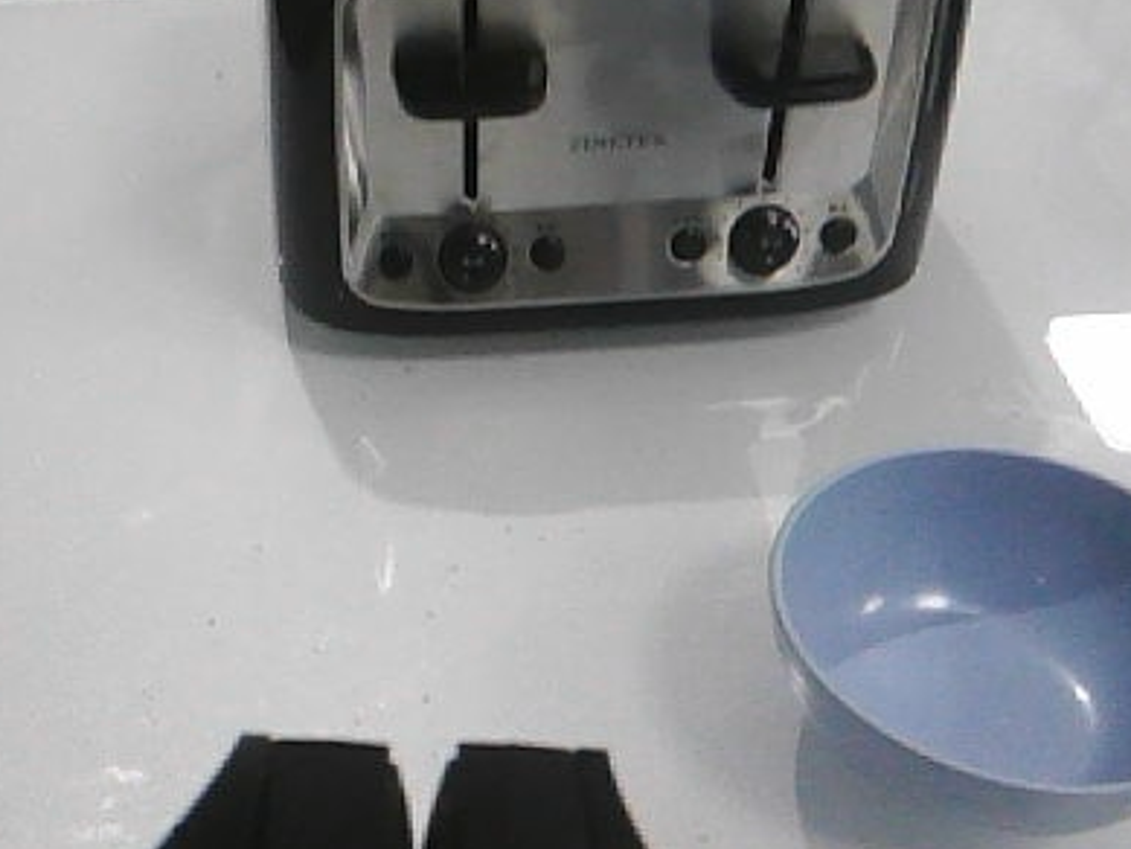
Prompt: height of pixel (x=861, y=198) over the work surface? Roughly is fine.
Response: about 59 millimeters

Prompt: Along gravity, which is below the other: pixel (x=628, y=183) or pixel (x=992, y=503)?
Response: pixel (x=992, y=503)

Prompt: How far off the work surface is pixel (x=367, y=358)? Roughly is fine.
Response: about 0 millimeters

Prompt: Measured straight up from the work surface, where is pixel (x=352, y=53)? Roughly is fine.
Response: about 131 millimeters

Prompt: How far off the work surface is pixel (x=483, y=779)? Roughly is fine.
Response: about 270 millimeters

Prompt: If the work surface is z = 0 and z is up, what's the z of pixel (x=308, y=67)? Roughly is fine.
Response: about 125 millimeters

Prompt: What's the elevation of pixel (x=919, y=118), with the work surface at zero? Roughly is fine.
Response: about 91 millimeters

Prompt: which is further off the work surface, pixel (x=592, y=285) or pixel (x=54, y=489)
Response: pixel (x=592, y=285)

